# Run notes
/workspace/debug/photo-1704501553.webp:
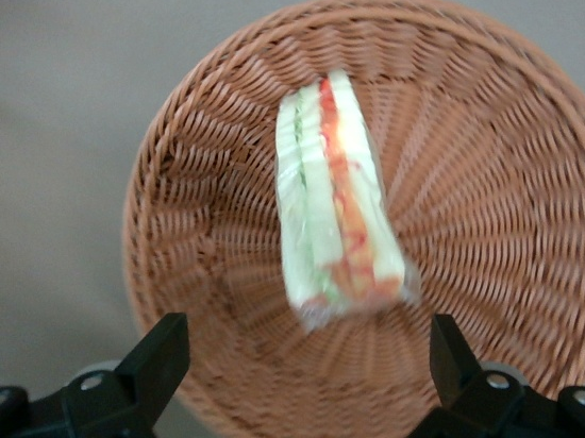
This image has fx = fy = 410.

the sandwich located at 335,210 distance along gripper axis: 0.8 inches
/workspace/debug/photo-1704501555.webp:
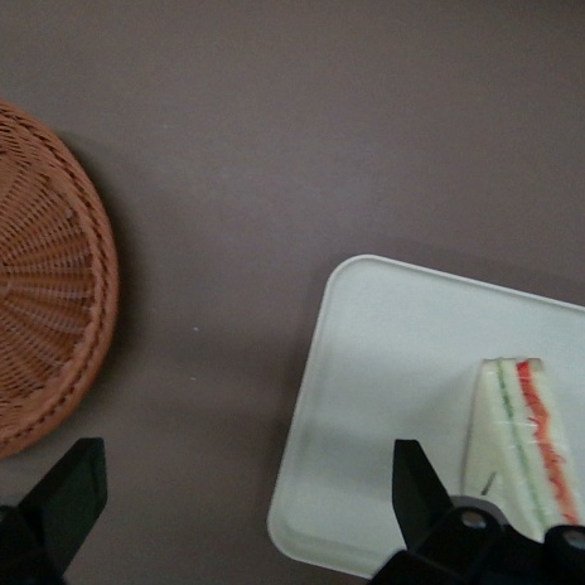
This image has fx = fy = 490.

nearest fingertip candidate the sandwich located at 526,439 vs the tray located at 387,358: the sandwich
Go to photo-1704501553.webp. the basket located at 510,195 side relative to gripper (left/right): right
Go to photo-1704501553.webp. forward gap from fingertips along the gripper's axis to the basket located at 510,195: 4.5 inches
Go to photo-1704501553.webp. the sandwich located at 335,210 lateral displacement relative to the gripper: 0.4 inches to the right
